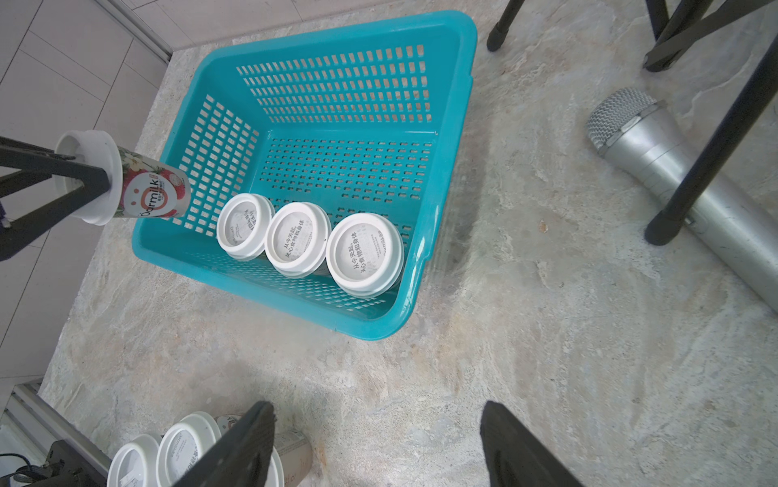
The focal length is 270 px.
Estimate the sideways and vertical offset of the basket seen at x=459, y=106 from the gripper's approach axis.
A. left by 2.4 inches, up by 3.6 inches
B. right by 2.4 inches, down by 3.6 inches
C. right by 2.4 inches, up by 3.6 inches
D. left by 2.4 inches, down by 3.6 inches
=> C.
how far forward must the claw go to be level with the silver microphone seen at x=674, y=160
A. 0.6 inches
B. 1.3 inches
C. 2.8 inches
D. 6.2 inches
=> D.
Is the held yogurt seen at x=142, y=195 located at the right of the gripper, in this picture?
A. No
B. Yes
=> A.
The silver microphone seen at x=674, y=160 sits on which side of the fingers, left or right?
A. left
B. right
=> B.
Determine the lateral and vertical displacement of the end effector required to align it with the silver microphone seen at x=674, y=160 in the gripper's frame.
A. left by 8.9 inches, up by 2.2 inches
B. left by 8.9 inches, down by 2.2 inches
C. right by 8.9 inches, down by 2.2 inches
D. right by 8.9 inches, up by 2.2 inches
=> D.
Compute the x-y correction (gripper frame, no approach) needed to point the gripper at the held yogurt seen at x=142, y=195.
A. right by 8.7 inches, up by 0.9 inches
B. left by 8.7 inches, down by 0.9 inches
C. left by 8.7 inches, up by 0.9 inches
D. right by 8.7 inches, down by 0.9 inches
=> C.
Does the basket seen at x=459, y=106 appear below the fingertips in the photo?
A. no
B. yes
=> A.
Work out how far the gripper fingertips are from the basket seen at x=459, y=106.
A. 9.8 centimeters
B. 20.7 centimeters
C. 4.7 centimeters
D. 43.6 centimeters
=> B.
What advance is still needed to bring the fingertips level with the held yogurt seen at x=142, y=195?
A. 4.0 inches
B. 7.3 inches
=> B.
